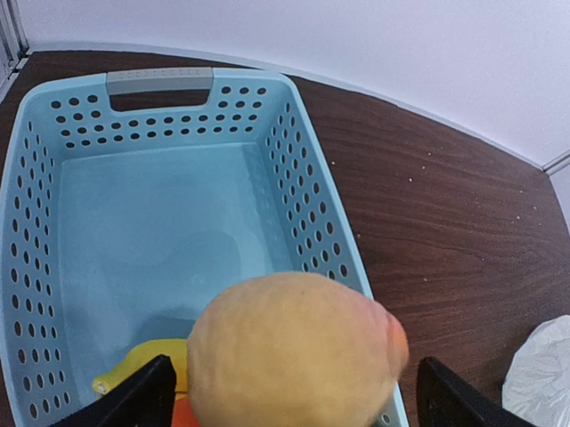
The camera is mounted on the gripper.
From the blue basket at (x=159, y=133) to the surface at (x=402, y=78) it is 35.3 cm.
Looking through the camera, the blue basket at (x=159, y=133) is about 23.0 cm away.
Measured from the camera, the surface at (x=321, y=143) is 32.2 cm away.
